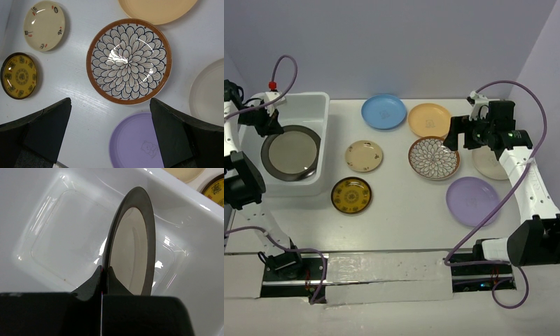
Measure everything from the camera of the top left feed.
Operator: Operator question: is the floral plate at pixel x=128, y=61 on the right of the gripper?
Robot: Yes
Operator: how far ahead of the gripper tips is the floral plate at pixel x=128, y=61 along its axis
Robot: 7.4 in.
